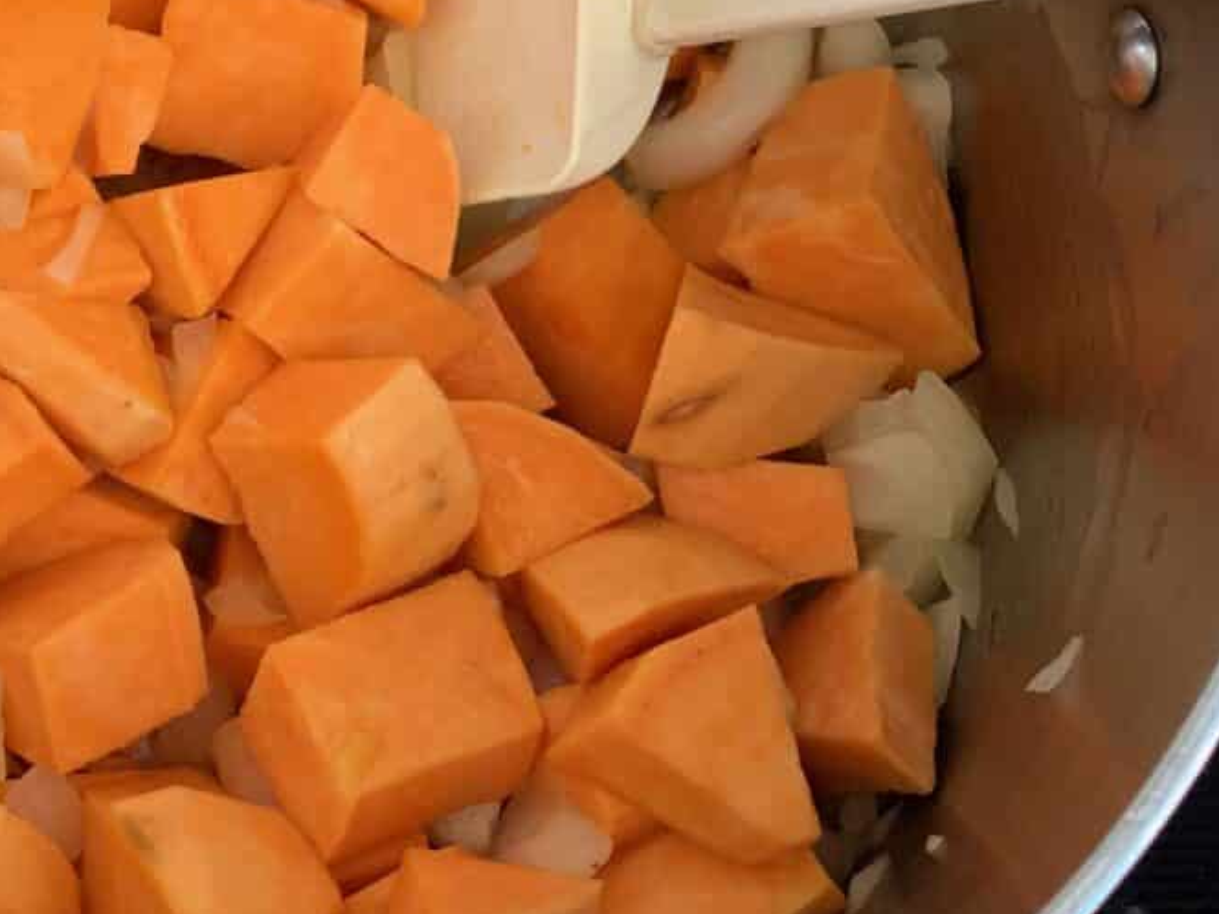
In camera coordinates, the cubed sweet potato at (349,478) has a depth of 0.417 m.
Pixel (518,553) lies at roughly 0.432 m from the camera.
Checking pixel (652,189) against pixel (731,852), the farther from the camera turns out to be pixel (652,189).
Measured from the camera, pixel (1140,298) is 0.424 m away.
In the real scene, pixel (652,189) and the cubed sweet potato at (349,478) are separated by 0.083 m, point to point.
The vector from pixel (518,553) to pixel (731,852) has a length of 0.048 m.
